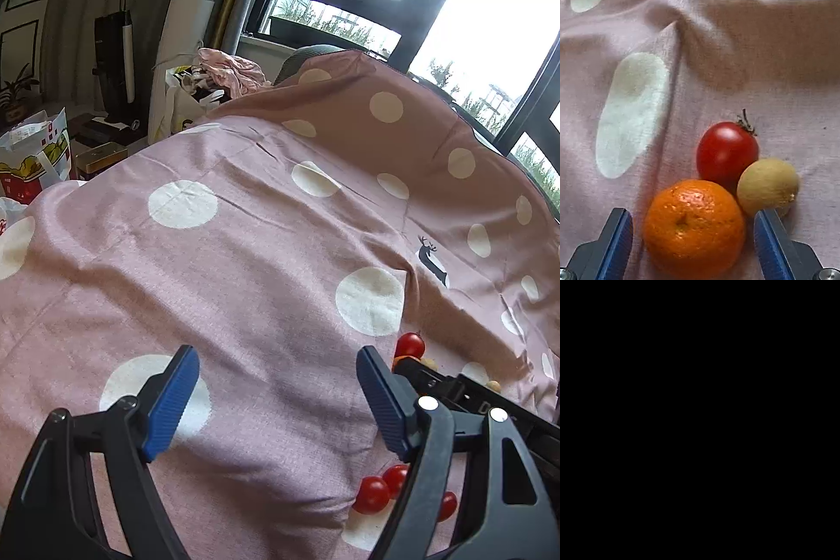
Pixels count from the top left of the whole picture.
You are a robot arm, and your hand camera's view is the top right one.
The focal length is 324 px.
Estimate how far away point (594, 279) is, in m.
0.076
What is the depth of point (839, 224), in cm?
12.3
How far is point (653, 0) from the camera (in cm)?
21.1
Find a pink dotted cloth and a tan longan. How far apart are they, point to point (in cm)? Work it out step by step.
Pink dotted cloth: pixel (826, 46), depth ≈ 14.4 cm
Tan longan: pixel (768, 187), depth ≈ 12.4 cm
Offset across the image ≈ 7.3 cm
Depth offset = 14.4 − 12.4 = 2.0 cm
Straight-line distance = √(offset across the image² + depth offset²) = √(7.3² + 2.0²) = 7.6 cm
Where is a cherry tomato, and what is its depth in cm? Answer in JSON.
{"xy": [727, 153], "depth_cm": 13.8}
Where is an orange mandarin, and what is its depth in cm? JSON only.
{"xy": [693, 228], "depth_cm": 11.8}
